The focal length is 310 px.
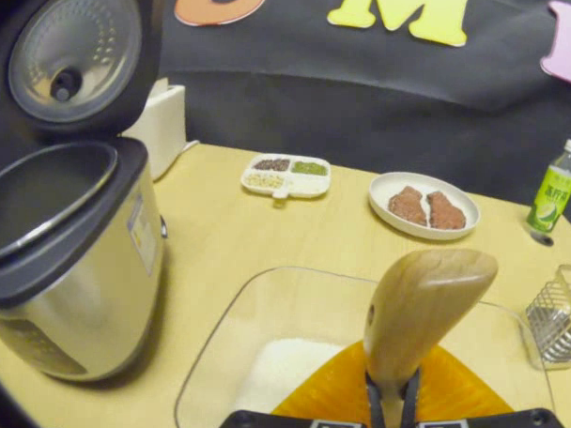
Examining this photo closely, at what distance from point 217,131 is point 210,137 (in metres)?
0.027

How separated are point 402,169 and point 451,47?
38.8cm

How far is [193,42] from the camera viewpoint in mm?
666

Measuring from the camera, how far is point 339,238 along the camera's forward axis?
0.411 metres

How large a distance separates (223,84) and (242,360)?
0.718 m

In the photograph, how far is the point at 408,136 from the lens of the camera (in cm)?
67.4

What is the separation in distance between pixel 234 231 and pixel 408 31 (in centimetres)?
63.8

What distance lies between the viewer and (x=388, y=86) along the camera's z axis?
63.1 cm

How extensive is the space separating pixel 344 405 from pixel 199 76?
0.840 m

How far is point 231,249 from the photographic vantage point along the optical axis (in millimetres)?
387

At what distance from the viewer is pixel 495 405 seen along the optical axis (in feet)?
0.196

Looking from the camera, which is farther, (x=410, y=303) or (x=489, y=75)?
(x=489, y=75)

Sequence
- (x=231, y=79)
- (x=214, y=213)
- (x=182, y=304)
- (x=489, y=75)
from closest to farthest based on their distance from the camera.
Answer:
(x=182, y=304) < (x=214, y=213) < (x=489, y=75) < (x=231, y=79)

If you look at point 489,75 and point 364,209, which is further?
point 489,75

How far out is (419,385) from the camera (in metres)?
0.084

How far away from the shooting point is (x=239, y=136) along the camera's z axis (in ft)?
2.549

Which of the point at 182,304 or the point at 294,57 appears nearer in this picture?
the point at 182,304

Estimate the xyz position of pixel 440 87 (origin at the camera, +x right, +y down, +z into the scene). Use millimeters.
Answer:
(348, -356, 593)

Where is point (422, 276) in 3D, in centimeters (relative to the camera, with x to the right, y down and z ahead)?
(3.5, 1.9, 7.1)

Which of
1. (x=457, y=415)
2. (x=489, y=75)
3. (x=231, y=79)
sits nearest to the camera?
(x=457, y=415)

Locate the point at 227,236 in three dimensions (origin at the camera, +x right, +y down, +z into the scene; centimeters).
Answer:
(-8.2, 3.3, 41.2)

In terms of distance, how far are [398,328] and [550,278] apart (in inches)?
17.00

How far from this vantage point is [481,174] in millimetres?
655
